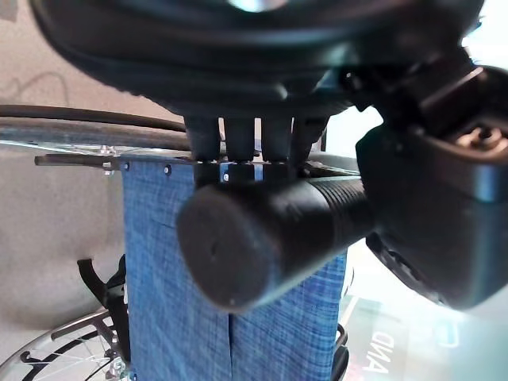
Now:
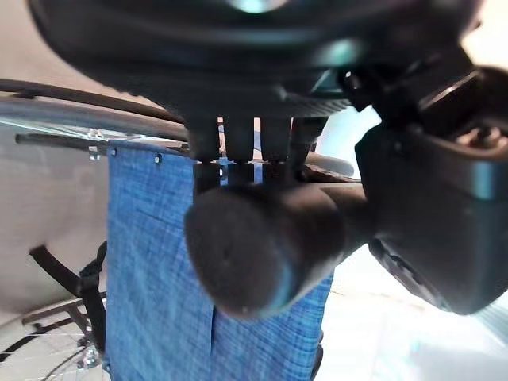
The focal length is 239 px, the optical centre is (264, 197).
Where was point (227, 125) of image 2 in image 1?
on the gripper
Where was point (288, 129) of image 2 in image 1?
on the gripper
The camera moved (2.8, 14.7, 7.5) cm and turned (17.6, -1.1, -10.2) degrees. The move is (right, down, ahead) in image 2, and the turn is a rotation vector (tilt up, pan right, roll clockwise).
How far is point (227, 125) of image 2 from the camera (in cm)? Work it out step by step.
Match in image 1: it moves with the camera, so can't triangulate
Estimated depth ≈ 11.2 cm
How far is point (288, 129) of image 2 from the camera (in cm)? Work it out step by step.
Match in image 1: it moves with the camera, so can't triangulate
Estimated depth ≈ 11.6 cm
